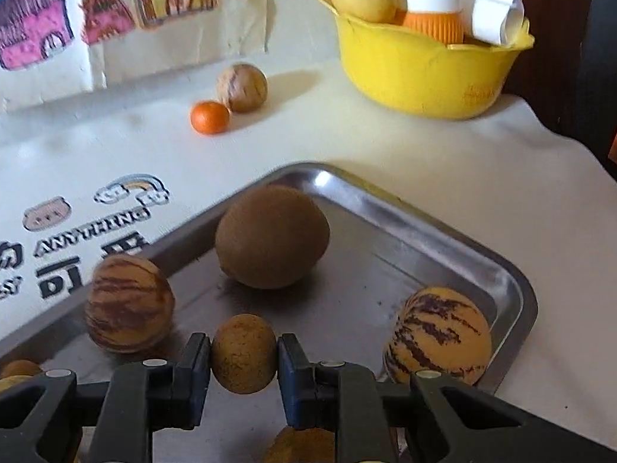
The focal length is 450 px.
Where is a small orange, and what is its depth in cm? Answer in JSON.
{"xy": [210, 118], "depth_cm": 37.6}
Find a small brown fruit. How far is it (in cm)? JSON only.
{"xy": [243, 345], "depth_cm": 12.9}
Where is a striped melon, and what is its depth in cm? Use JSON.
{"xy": [440, 332], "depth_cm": 17.7}
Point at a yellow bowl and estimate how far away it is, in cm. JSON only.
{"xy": [397, 67], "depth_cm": 34.6}
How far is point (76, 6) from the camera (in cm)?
33.7
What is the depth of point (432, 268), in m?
0.26
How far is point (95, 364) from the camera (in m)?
0.23
